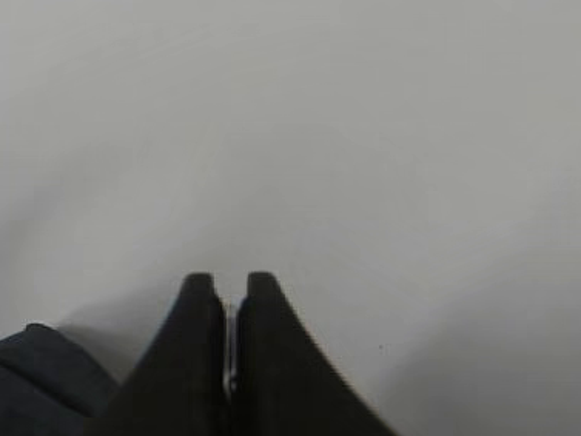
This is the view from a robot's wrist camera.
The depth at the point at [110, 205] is 0.274 meters.
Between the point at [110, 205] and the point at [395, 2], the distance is 0.128 meters.
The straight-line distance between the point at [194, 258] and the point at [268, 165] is 0.042 meters.
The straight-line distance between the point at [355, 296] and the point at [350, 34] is 0.095 meters.
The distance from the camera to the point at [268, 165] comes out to 0.269 meters.
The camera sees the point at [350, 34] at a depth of 0.275 meters.
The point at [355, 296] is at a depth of 0.254 meters.
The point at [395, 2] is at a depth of 0.275 meters.
